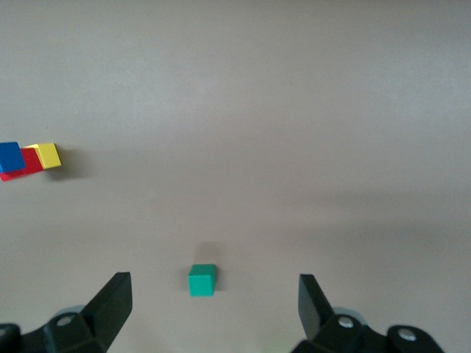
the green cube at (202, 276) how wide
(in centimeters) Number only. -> 5.7
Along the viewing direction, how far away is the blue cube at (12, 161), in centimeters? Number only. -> 49.2
